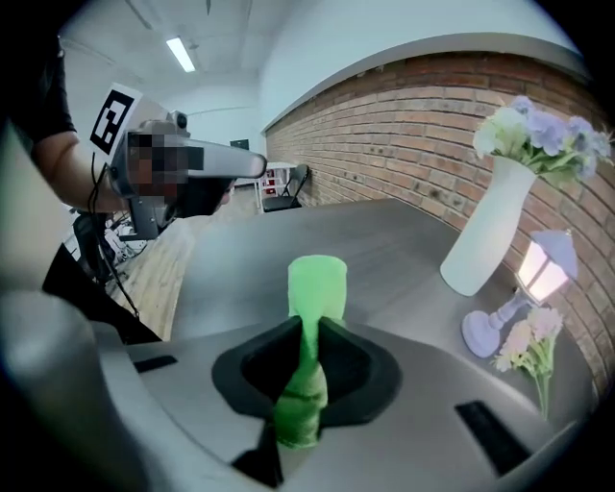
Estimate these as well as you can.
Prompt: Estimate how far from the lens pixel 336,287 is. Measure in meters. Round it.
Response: 0.12 m.

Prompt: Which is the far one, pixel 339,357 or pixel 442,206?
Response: Pixel 442,206.

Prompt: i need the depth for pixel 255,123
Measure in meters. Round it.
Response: 2.71 m.

